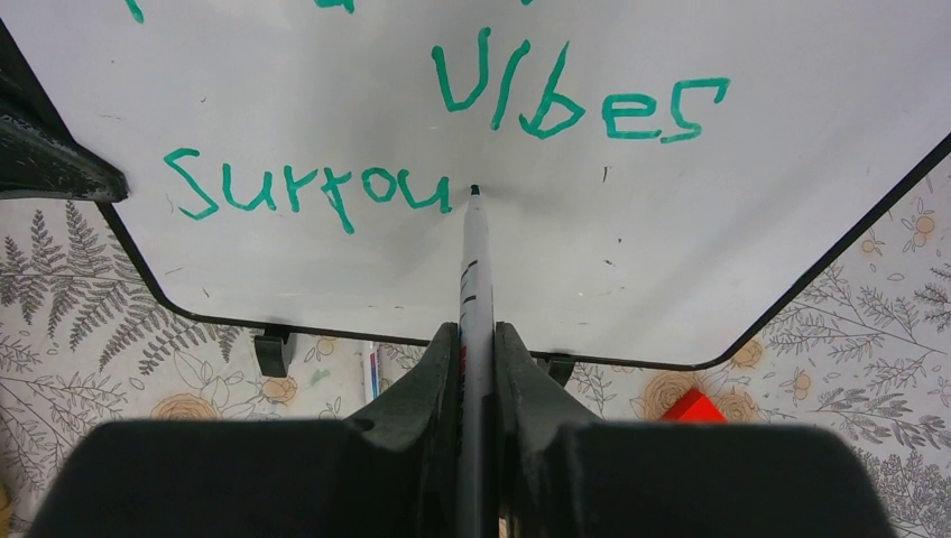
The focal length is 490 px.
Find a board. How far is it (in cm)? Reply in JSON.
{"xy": [682, 137], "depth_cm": 15.7}
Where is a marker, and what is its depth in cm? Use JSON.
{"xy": [477, 319], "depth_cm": 13.4}
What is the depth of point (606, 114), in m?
0.152
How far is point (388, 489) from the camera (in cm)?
4.9
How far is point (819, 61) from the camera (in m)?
0.137
